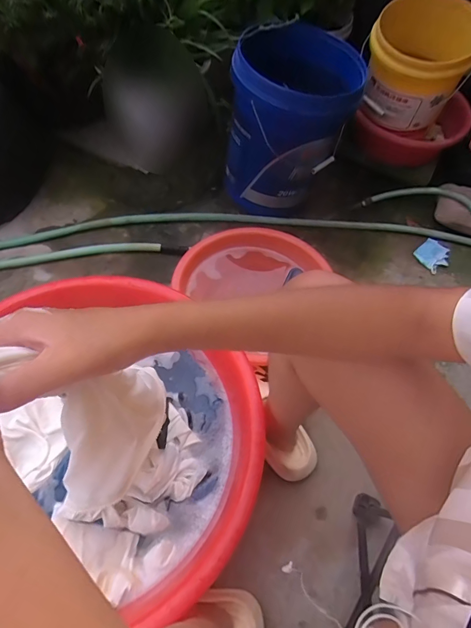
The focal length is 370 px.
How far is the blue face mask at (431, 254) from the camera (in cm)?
100.3
